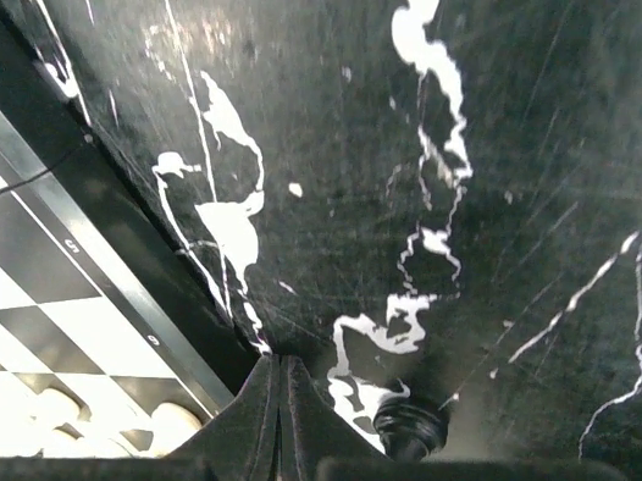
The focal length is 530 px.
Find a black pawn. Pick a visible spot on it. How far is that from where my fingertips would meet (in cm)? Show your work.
Where the fingertips would meet: at (280, 369), depth ≈ 14.9 cm
Black pawn: at (409, 421), depth ≈ 13.9 cm
Forward = object depth - fingertip depth = 13.9 - 14.9 = -1.0 cm
Right of the fingertips ≈ 3.4 cm
Down from the fingertips ≈ 1.2 cm
Total distance = √(forward² + right² + down²) = √((-1.0)² + 3.4² + 1.2²) = 3.7 cm
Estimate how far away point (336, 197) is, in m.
0.100
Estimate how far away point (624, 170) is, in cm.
7.5
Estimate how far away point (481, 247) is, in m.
0.095
